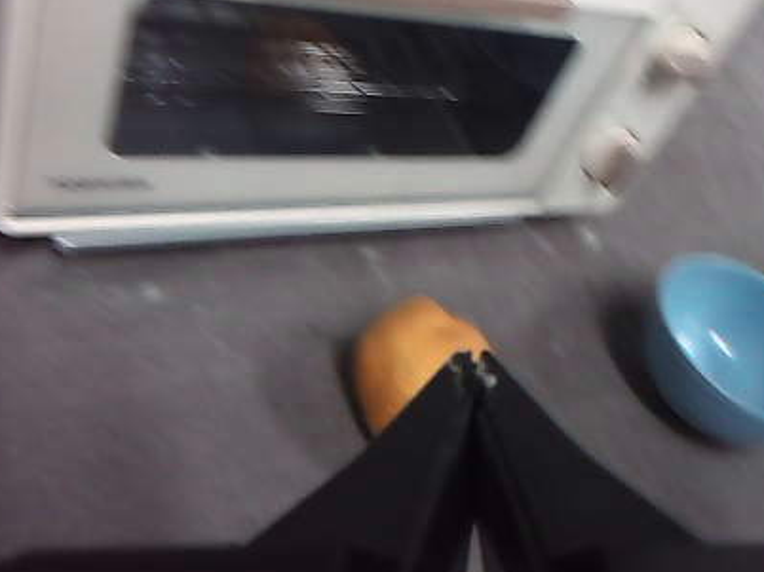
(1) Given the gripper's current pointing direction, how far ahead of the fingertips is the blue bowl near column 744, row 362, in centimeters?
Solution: 35.6 cm more.
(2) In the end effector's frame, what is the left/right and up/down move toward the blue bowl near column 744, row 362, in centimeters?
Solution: The gripper should go 16.4 cm to the right and 20.3 cm down.
